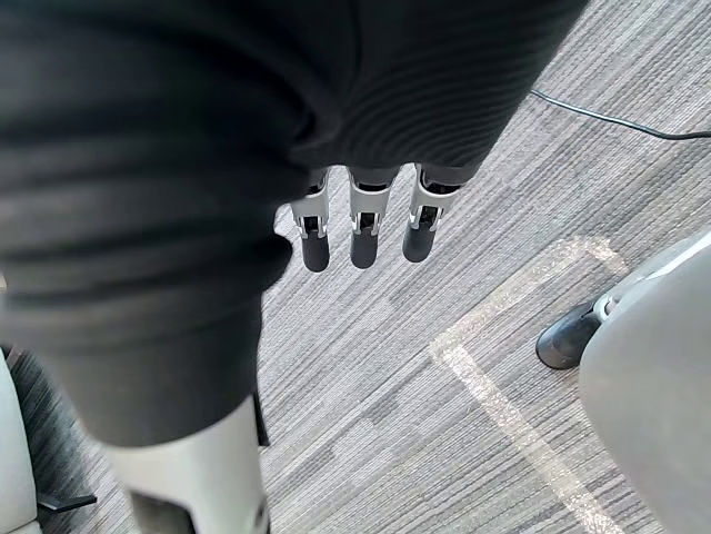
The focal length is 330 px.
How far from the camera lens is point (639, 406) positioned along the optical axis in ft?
0.54

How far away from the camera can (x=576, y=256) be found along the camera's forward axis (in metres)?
0.50

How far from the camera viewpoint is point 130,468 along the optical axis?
6.3 centimetres

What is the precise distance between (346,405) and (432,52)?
677mm

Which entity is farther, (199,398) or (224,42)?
(199,398)

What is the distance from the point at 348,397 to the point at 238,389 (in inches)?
25.00

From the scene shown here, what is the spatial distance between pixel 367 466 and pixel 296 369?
0.767 ft

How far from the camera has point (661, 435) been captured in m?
0.16

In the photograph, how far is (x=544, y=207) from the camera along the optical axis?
522 millimetres

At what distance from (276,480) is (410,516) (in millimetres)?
302

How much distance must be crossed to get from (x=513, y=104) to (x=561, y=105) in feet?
1.91

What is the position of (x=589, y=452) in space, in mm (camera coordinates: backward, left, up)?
(-487, -352, -246)

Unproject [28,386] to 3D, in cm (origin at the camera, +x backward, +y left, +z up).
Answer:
(-118.7, 113.1, -37.1)

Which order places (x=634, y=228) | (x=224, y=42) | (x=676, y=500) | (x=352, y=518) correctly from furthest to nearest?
(x=352, y=518) → (x=634, y=228) → (x=676, y=500) → (x=224, y=42)

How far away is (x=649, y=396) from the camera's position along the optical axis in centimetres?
16.0

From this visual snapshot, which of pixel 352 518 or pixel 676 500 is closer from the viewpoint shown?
pixel 676 500

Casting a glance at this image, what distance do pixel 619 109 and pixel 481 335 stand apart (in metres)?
0.39

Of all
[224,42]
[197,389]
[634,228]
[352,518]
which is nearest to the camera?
[224,42]

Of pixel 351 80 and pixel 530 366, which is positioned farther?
pixel 530 366

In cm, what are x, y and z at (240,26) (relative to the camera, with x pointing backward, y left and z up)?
(-3.9, 1.2, 3.0)

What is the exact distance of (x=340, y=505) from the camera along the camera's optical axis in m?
0.67

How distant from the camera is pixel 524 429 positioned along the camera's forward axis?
0.53 m

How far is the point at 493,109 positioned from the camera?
0.220ft
